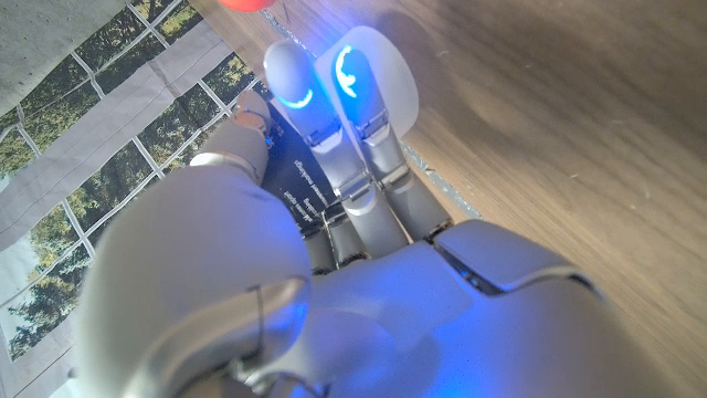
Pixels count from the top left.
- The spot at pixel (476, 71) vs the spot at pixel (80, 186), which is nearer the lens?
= spot at pixel (476, 71)
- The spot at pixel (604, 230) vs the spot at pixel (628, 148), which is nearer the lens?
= spot at pixel (628, 148)
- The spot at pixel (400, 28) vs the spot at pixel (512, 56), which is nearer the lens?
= spot at pixel (512, 56)
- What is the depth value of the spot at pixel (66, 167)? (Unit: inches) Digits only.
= 23.1
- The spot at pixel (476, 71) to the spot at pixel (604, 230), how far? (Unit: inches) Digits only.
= 3.6
